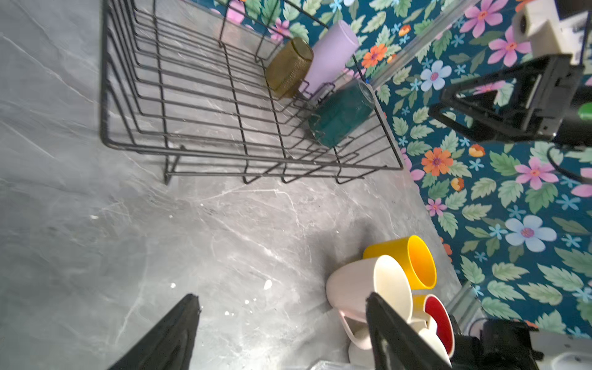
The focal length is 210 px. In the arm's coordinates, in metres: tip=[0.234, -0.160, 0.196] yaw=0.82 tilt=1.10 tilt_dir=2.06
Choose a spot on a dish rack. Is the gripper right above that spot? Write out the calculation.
Dish rack: pixel (190, 105)
Spot straight below the gripper: (191, 314)
Offset right in the picture ~ -0.061 m
Offset up in the picture ~ 0.262 m
Picture right, in the arm's axes = (cos(yaw), sin(yaw)) = (cos(0.82), sin(0.82)) = (0.682, 0.731)
Picture up, in the arm's axes = (-sin(yaw), cos(yaw)) = (-0.731, 0.682)
Move = offset right * picture right + offset up * picture up = -0.061 * (0.682, 0.731) + 0.262 * (-0.731, 0.682) = (-0.233, 0.134) m
Target = tip + move = (0.234, -0.160) + (-0.233, 0.134) = (0.001, -0.026) m
Distance to move = sqrt((-0.233)**2 + 0.134**2) = 0.269 m
Lined up (within 0.02 m)? 0.269 >= 0.02, so no
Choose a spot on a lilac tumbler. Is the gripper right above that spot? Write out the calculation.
Lilac tumbler: pixel (334, 49)
Spot straight below the gripper: (191, 314)
Offset right in the picture ~ 0.140 m
Offset up in the picture ~ 0.404 m
Picture right, in the arm's axes = (cos(yaw), sin(yaw)) = (cos(0.82), sin(0.82)) = (0.682, 0.731)
Picture up, in the arm's axes = (-sin(yaw), cos(yaw)) = (-0.731, 0.682)
Move = offset right * picture right + offset up * picture up = 0.140 * (0.682, 0.731) + 0.404 * (-0.731, 0.682) = (-0.200, 0.378) m
Target = tip + move = (0.234, -0.160) + (-0.200, 0.378) = (0.034, 0.218) m
Distance to move = sqrt((-0.200)**2 + 0.378**2) = 0.428 m
Lined up (within 0.02 m)? 0.428 >= 0.02, so no
